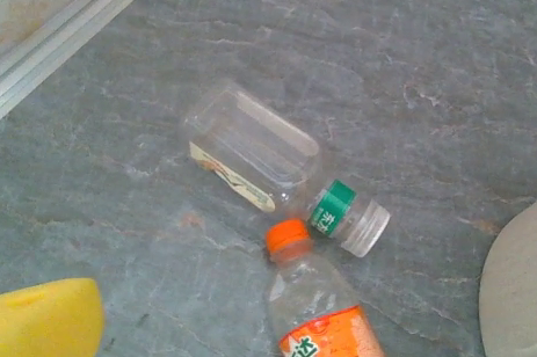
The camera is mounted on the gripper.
Q: how far the orange-label bottle seen at x=331, y=352 from gripper fingers
Measure in cm. Digits only.
A: 19.9
